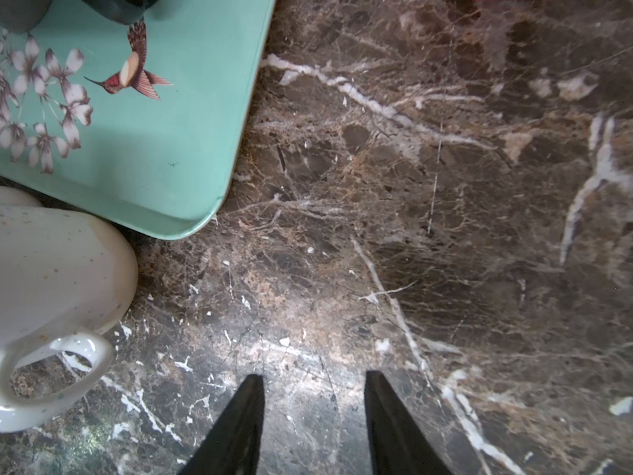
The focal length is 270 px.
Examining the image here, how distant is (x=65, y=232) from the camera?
0.156 m

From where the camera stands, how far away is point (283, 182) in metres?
0.172

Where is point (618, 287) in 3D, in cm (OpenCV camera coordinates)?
(14.6, 2.3, 12.9)

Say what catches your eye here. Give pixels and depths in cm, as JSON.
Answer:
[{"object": "dark marble tabletop", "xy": [469, 247], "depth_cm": 14.5}]

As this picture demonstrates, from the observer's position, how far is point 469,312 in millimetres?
145

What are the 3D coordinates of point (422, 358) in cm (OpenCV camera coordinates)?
(6.0, 6.4, 15.1)

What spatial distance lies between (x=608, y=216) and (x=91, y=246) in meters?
0.286

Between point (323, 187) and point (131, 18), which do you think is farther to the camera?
point (131, 18)

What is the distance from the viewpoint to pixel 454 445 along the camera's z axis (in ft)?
0.483

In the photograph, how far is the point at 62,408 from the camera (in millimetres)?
131

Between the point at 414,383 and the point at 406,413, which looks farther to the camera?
the point at 414,383

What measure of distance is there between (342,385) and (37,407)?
5.88 inches

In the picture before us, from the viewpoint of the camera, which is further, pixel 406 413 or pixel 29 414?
pixel 29 414

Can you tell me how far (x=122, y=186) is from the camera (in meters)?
0.202

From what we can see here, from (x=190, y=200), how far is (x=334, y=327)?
12.7 cm

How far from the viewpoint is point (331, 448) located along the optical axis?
16.5 centimetres

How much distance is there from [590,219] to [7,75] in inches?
17.30

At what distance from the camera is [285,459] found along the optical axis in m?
0.173
